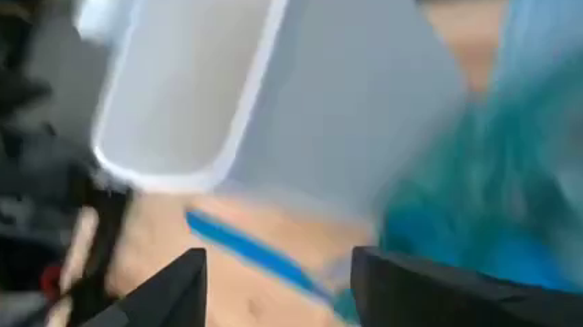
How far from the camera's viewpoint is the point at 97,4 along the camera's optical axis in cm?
63.5

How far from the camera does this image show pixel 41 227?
2.59m

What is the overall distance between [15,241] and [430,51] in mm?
2927

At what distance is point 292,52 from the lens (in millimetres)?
253

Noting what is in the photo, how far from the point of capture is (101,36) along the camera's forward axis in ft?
2.15

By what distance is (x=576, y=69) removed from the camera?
0.37m

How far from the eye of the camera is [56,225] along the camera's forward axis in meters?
2.59

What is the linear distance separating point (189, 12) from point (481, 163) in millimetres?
270

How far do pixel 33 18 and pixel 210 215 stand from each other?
460.6 centimetres

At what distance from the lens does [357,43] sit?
30.4cm

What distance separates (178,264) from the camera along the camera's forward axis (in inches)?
3.55

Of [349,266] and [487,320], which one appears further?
[349,266]

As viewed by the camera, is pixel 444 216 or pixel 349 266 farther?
pixel 349 266

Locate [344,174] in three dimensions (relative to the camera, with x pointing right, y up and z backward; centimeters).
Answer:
(3.6, -0.8, -32.0)

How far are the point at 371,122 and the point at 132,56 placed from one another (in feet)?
0.65

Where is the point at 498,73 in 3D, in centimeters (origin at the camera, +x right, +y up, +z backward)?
(19.3, 8.4, -44.8)

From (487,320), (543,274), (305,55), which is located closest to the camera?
(487,320)
